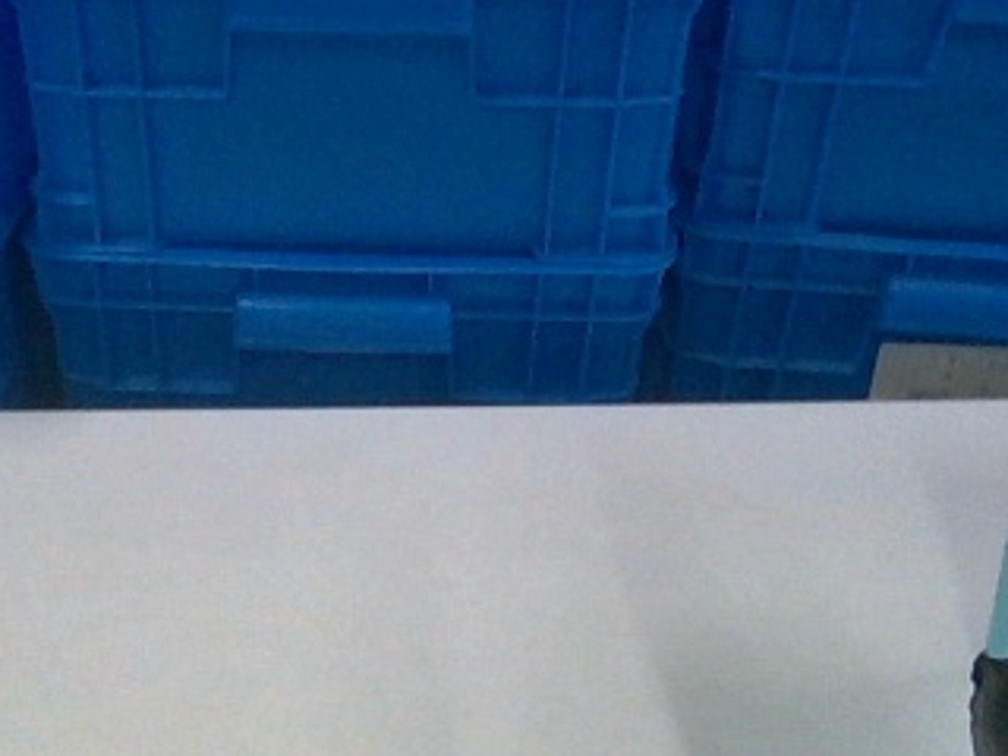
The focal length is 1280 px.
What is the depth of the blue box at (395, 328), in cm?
63.2
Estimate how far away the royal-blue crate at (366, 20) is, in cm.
55.6
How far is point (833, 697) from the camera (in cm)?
43.7
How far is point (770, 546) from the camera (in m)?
0.508
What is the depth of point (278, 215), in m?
0.601
